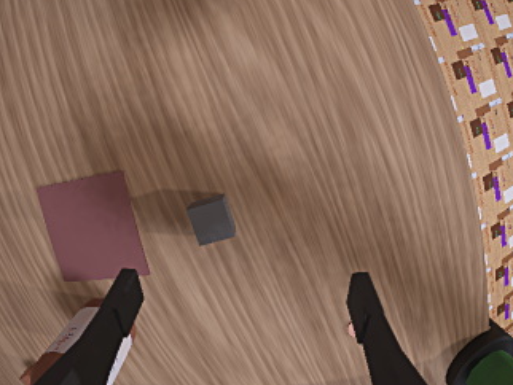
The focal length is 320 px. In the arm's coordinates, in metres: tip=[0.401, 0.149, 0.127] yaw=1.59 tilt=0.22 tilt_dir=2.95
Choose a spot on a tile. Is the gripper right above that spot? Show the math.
Tile: pixel (93, 228)
Going straight down, the gripper lands at: (245, 227)
Offset right in the image: about -0.116 m
Offset up in the image: about -0.002 m
Image right, in the arm's axes = (cos(yaw), sin(yaw)) = (cos(1.59), sin(1.59)) = (-0.019, 1.000)
Image up, in the arm's axes = (-sin(yaw), cos(yaw)) = (-1.000, -0.019)
Move = offset right * image right + offset up * image up = -0.116 * (-0.019, 1.000) + (-0.002) * (-1.000, -0.019) = (0.004, -0.116) m
New position = tip + move = (0.401, 0.149) + (0.004, -0.116) = (0.405, 0.033) m
Distance to move = sqrt(0.004^2 + (-0.116)^2) = 0.116 m
Lined up (within 0.02 m)? 0.116 >= 0.02, so no
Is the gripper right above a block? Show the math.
Block: pixel (212, 220)
Going straight down, the gripper lands at: (245, 227)
Offset right in the image: about -0.021 m
Offset up in the image: about 0.011 m
Image right, in the arm's axes = (cos(yaw), sin(yaw)) = (cos(1.59), sin(1.59)) = (-0.019, 1.000)
Image up, in the arm's axes = (-sin(yaw), cos(yaw)) = (-1.000, -0.019)
Move = offset right * image right + offset up * image up = -0.021 * (-0.019, 1.000) + 0.011 * (-1.000, -0.019) = (-0.011, -0.021) m
New position = tip + move = (0.401, 0.149) + (-0.011, -0.021) = (0.390, 0.128) m
Distance to move = sqrt((-0.011)^2 + (-0.021)^2) = 0.024 m
Lined up (within 0.02 m)? 0.024 >= 0.02, so no
